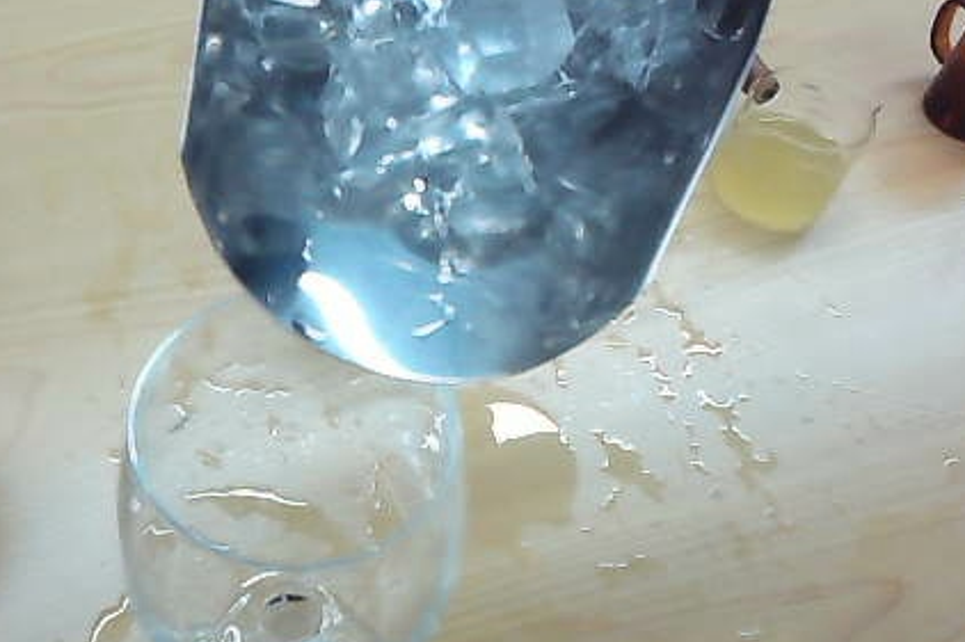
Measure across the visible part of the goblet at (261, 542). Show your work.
Actual size ≈ 13.1 cm
Opposite edges: (120, 505), (447, 593)
Size in the image = √((447 − 120)² + (593 − 505)²) = 339 px
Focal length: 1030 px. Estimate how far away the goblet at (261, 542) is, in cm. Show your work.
Depth = focal length × actual size / size in the image = 1030 × 13.1 / 339 = 39.8 cm
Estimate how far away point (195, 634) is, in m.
0.376
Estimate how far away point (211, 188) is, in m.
0.197
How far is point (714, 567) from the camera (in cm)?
41.0
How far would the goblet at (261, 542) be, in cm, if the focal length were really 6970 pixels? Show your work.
Depth = focal length × actual size / size in the image = 6970 × 13.1 / 339 = 269.3 cm
